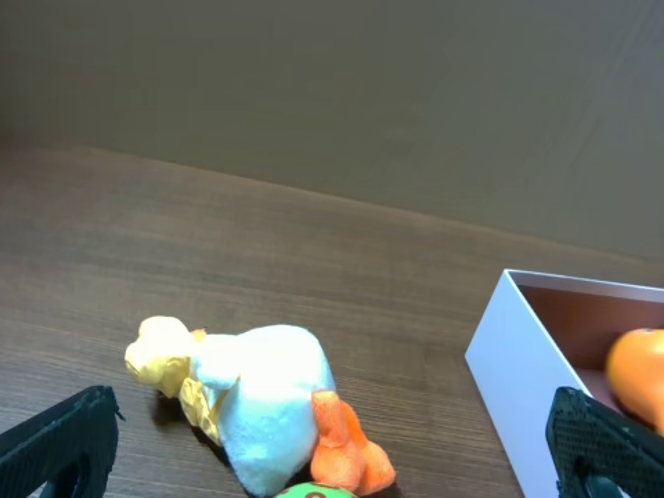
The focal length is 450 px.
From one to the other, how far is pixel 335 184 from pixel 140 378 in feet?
1.357

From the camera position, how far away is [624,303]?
35.6cm

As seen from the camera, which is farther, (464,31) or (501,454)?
(464,31)

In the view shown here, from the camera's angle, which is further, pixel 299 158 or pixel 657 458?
pixel 299 158

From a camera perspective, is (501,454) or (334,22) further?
(334,22)

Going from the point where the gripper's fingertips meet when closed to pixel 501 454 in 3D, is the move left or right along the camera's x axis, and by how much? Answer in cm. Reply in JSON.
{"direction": "right", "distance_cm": 11.7}

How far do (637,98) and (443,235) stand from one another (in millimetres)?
282

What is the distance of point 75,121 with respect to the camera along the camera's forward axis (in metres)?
0.614

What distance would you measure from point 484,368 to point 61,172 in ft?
1.727

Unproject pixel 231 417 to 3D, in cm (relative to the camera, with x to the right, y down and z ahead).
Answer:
(-5.5, 9.2, 24.5)

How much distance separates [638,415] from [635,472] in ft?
1.133

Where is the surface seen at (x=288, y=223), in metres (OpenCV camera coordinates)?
(-0.052, -0.030, 0.539)

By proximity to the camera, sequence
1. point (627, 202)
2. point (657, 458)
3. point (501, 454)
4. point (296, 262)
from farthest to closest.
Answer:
point (627, 202), point (296, 262), point (501, 454), point (657, 458)

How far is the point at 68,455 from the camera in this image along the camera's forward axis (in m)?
0.078

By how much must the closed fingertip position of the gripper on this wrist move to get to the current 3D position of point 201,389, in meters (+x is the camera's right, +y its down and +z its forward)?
(-0.076, 0.048, 0.166)

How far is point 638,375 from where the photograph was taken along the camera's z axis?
0.332m

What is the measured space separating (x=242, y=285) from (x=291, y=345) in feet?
0.559

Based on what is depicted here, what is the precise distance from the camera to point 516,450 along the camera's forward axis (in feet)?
0.965

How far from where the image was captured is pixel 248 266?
0.446m

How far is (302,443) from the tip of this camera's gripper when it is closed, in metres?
0.161

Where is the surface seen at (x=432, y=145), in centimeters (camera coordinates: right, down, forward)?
(13.1, -13.5, 58.6)

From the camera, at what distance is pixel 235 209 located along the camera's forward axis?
543 millimetres

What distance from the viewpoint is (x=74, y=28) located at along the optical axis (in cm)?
55.8

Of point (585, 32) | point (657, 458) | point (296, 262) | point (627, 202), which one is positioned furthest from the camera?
point (627, 202)

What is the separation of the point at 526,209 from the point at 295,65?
36.4cm

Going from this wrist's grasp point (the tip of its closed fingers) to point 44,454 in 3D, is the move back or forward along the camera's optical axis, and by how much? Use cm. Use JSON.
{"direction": "back", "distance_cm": 2.3}

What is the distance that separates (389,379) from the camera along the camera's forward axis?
348mm
